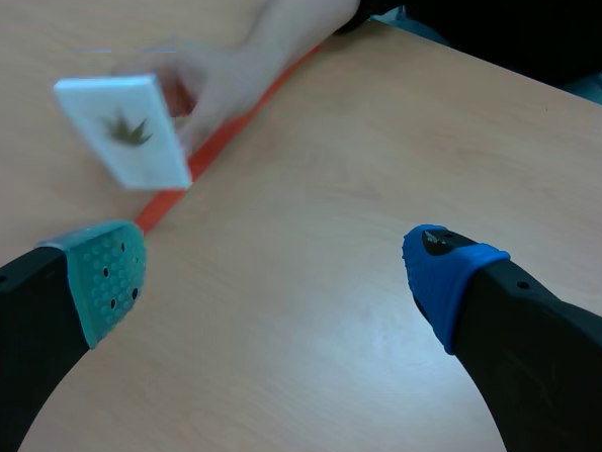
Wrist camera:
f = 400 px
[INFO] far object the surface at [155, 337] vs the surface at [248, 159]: surface at [248, 159]
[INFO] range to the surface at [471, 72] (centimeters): 49.4
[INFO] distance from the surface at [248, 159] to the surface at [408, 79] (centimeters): 23.1
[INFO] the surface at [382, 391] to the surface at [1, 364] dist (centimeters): 24.6
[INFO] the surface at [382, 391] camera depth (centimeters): 27.4
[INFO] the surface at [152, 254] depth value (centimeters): 31.5
